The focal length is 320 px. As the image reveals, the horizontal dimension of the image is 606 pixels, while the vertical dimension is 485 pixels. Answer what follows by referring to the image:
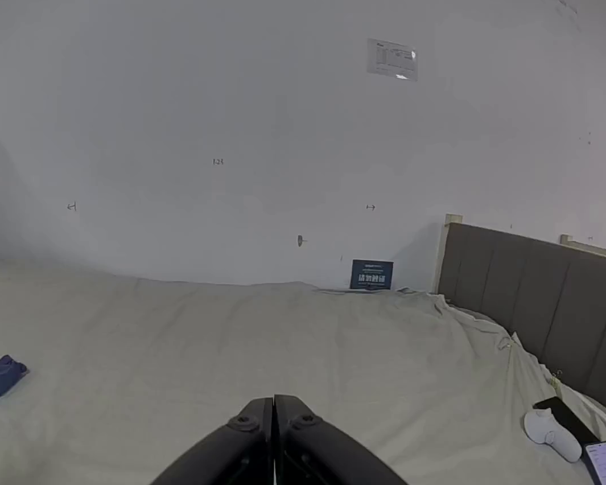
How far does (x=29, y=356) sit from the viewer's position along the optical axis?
46.5 centimetres

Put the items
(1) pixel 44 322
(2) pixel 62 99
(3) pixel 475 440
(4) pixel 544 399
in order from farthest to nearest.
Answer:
(2) pixel 62 99 → (1) pixel 44 322 → (4) pixel 544 399 → (3) pixel 475 440

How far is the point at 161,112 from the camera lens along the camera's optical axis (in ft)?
3.71

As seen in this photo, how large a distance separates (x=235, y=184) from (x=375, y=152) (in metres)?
0.57

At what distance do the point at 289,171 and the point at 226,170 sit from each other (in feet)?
0.79

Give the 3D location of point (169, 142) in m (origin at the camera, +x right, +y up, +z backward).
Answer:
(-0.511, 0.397, -1.151)

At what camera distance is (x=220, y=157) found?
118.3cm

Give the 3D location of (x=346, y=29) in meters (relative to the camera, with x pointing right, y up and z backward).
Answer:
(0.193, 0.882, -1.155)

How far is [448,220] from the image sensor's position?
1237 mm

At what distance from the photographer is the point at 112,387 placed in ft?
1.50

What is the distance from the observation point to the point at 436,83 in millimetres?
1223

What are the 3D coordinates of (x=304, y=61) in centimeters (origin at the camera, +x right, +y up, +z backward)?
(1.4, 71.7, -116.2)

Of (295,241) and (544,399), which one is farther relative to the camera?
(295,241)

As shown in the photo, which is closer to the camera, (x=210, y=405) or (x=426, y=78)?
(x=210, y=405)

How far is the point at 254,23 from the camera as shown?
1.11 m

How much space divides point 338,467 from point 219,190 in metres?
1.21

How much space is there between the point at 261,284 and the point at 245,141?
21.60 inches

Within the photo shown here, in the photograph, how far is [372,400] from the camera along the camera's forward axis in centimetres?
52.2

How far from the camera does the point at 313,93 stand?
118.6 centimetres

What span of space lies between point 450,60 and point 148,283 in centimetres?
154.3

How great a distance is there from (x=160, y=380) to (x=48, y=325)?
0.37 meters

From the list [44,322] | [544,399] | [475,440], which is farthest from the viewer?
[44,322]

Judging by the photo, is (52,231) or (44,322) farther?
(52,231)
